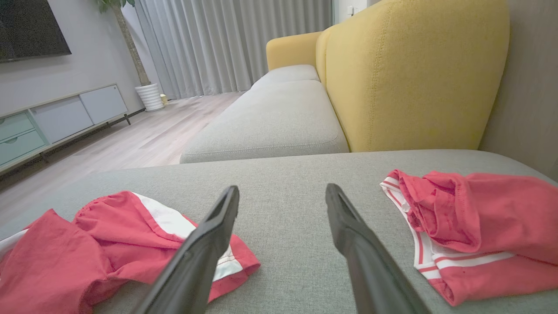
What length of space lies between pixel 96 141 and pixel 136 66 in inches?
54.94

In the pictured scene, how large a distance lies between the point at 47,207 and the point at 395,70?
817 millimetres

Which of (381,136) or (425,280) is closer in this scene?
(425,280)

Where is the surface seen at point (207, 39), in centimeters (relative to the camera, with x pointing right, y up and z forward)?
(-114.7, 217.9, 340.5)

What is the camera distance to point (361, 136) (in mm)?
603

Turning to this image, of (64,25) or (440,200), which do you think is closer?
(440,200)

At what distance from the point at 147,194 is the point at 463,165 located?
0.592 m

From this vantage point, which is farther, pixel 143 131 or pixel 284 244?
pixel 143 131

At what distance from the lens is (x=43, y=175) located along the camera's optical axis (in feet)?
5.392

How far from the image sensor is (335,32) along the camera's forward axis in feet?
3.456

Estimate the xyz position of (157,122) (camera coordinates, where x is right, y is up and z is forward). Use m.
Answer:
(-1.480, 0.635, 2.593)

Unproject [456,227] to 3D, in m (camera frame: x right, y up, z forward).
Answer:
(0.186, -0.056, 0.219)

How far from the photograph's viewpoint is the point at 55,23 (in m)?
2.037

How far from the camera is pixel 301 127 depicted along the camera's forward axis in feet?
2.310

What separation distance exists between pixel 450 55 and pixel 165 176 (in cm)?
67.2

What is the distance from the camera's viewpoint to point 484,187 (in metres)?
0.236

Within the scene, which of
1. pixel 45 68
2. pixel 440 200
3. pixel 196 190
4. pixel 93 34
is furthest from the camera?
pixel 93 34

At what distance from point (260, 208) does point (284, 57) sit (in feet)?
9.220

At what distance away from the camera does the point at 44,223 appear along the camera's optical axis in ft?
0.905

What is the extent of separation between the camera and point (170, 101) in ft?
12.517

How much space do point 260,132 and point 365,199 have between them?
47.2cm

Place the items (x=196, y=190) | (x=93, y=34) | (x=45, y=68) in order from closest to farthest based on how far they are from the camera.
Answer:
(x=196, y=190) < (x=45, y=68) < (x=93, y=34)

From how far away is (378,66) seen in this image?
484 mm
